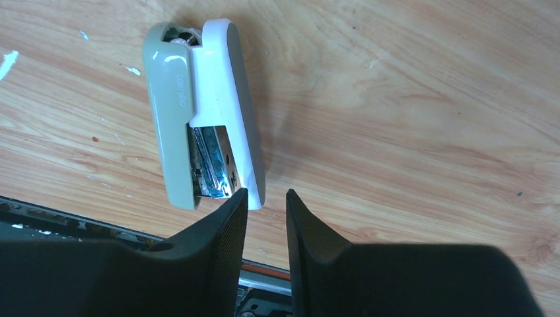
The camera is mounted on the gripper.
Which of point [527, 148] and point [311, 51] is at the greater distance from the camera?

Point [527, 148]

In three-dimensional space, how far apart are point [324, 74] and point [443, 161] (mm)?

Around 97 mm

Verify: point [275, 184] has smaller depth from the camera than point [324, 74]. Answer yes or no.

No

